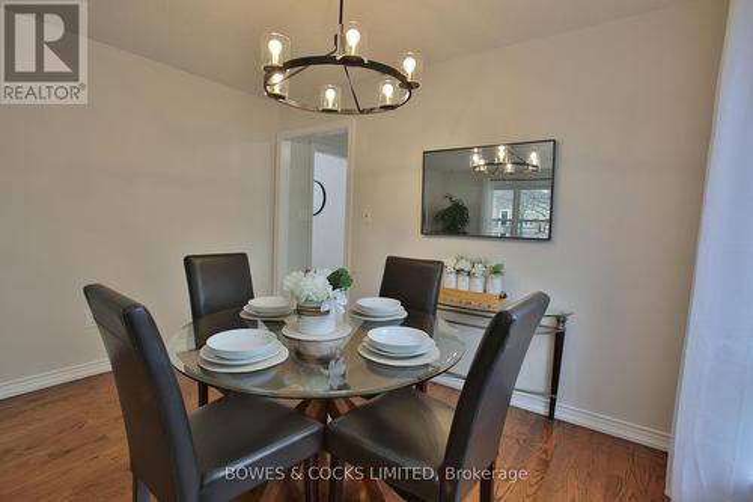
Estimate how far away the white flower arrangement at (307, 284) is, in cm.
150.9
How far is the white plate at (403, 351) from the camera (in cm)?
142.0
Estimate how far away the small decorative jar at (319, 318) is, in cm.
158.6
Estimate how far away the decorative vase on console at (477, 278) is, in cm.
251.6
